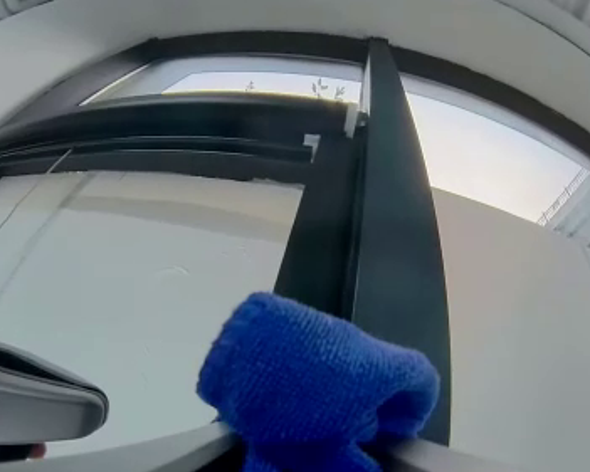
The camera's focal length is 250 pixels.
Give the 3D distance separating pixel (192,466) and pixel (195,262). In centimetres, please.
~23.3 cm.

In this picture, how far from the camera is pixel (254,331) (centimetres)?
~6.8 cm.

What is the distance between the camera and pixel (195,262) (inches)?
~10.5 in.

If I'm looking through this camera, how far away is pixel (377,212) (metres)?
~0.186 m.

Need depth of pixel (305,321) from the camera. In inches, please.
~2.8 in.

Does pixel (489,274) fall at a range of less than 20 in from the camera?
Yes.

